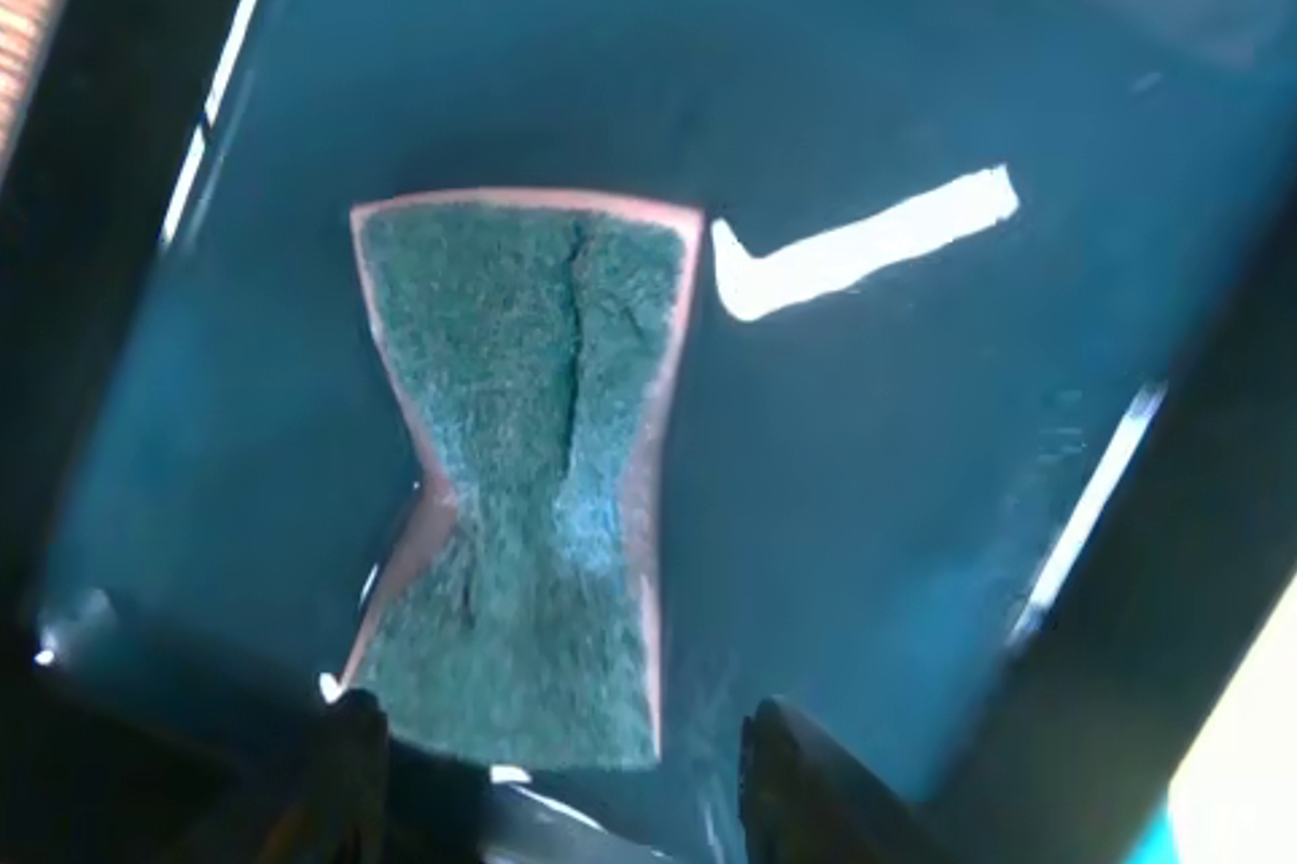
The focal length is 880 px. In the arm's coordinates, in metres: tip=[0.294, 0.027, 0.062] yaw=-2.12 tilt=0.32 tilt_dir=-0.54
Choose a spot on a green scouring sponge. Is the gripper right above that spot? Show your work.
Green scouring sponge: pixel (512, 453)
Spot straight below the gripper: (564, 603)
Offset right in the image ≈ -0.007 m
Offset up in the image ≈ 0.024 m
Image right, in the arm's axes = (cos(yaw), sin(yaw)) = (cos(-2.12), sin(-2.12)) = (-0.522, -0.853)
Image up, in the arm's axes = (-sin(yaw), cos(yaw)) = (0.853, -0.522)
Move = offset right · image right + offset up · image up = -0.007 · (-0.522, -0.853) + 0.024 · (0.853, -0.522) = (0.024, -0.007) m
Goal = tip + move = (0.294, 0.027) + (0.024, -0.007) = (0.318, 0.020) m
Length of the move = √(0.024² + (-0.007)²) = 0.025 m
Lined up (within 0.02 m)? 0.025 ≥ 0.02, so no
